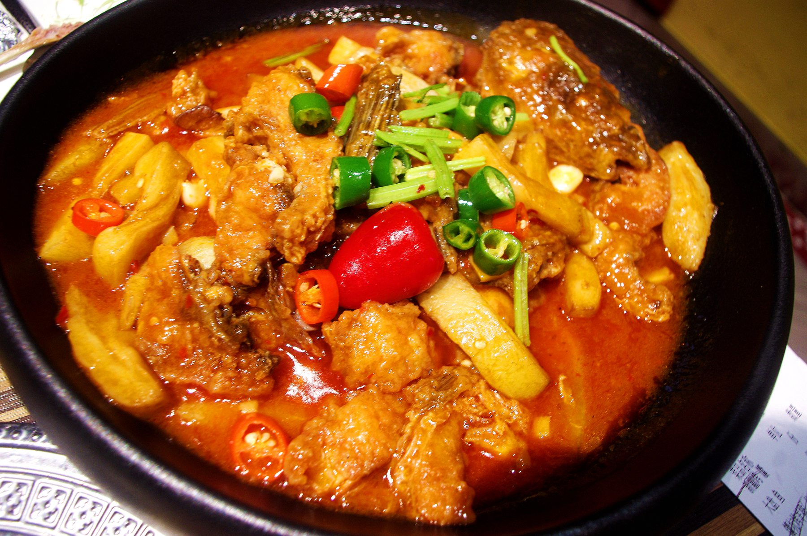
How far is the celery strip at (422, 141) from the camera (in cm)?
28.2
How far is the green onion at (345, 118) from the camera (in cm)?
29.3
